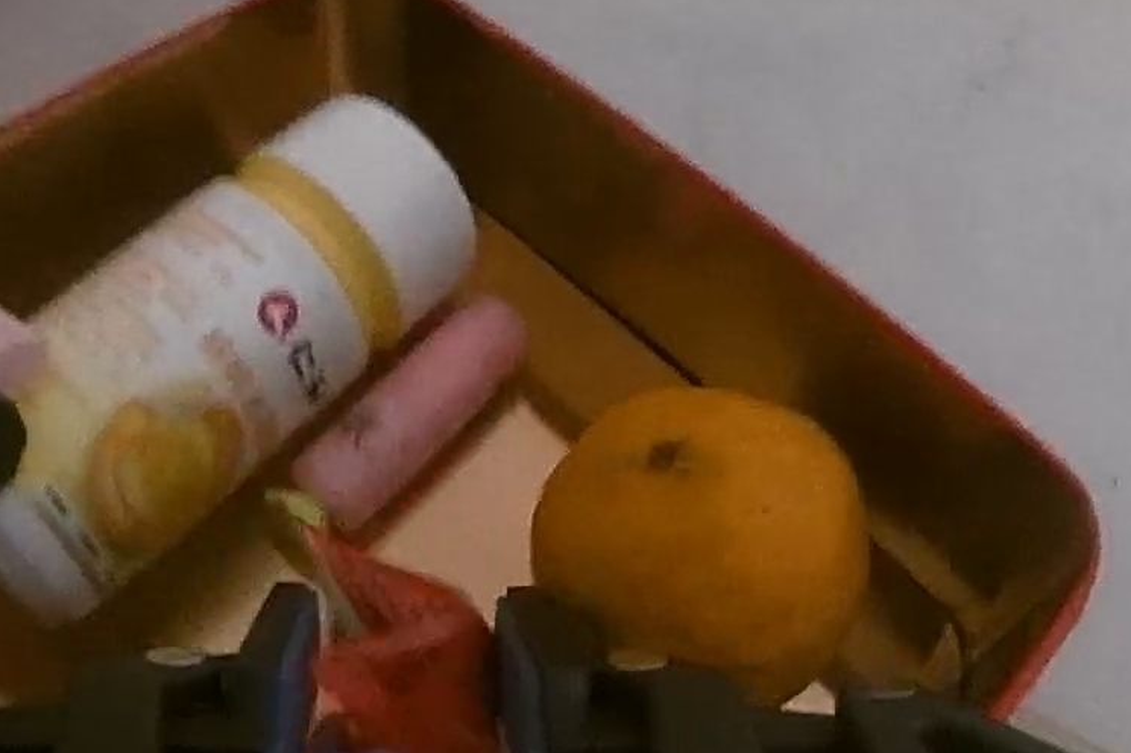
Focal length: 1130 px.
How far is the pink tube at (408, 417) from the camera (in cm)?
21.5
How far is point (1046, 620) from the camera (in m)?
0.14
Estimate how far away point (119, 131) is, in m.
0.21
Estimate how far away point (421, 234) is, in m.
0.20
